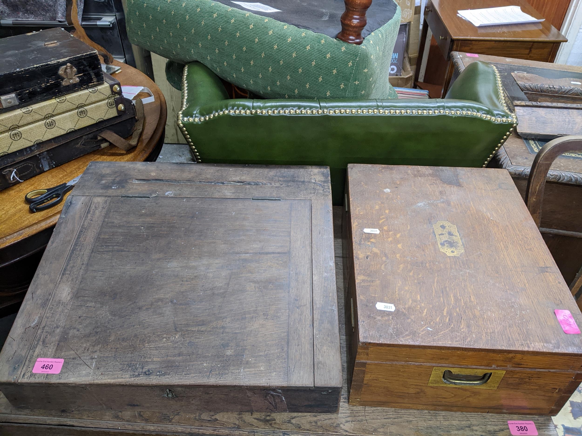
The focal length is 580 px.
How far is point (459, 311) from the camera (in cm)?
101.0
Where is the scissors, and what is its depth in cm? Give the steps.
Location: (49, 196)
Edges: (28, 206), (80, 177)
Apparent size = sqrt((80 - 28)^2 + (206 - 177)^2) = 60 px
Actual size: about 13.1 cm
Distance = focal length * actual size / apparent size = 580 * 13.1 / 60 = 126.6 cm
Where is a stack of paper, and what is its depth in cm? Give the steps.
Location: (497, 16)
Edges: (458, 14), (543, 18)
Apparent size = sqrt((543 - 458)^2 + (18 - 14)^2) = 85 px
Actual size: about 31.1 cm
Distance = focal length * actual size / apparent size = 580 * 31.1 / 85 = 212.2 cm
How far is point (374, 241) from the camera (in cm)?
111.1
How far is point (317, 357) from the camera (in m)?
0.98
